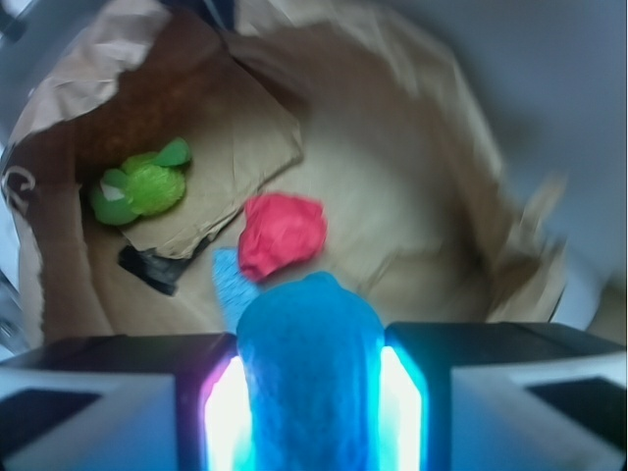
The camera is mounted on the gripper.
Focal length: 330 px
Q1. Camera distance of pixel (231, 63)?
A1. About 0.238 metres.

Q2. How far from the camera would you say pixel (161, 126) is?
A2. About 0.243 metres.

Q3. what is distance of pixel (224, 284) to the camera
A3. About 0.215 metres.

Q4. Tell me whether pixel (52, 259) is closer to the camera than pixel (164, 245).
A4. Yes.

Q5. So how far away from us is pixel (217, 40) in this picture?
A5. About 0.219 metres.

